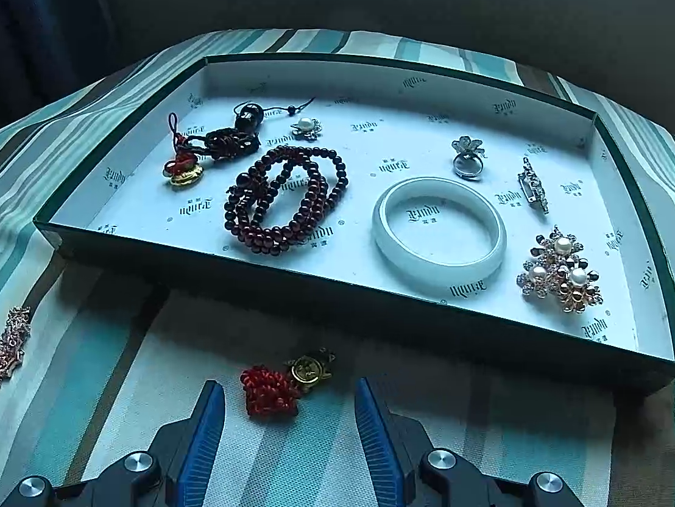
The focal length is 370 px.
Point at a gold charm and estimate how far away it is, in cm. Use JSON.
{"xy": [310, 368], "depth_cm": 14.3}
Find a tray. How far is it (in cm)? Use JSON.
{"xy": [392, 118], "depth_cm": 24.0}
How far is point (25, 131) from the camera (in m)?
0.342
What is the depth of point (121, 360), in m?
0.157
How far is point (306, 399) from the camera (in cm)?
14.0
